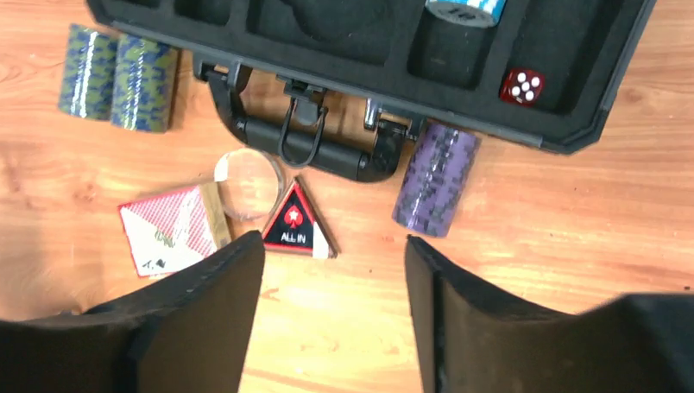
The depth at the surface at <635, 219> is 0.238 m.
The actual distance between the surface at <362, 22> and the surface at <388, 56> is close to 0.037 m.
Ranking the surface at <449, 270> and the surface at <287, 143> by depth, the farther comes out as the surface at <287, 143>.
Of the surface at <457, 133> and the surface at <204, 157>, the one with the larger depth is the surface at <204, 157>.
The distance from the camera to the surface at <388, 56> is 0.209 m.
The distance of the surface at <287, 143> from the surface at <635, 219> is about 0.237 m.
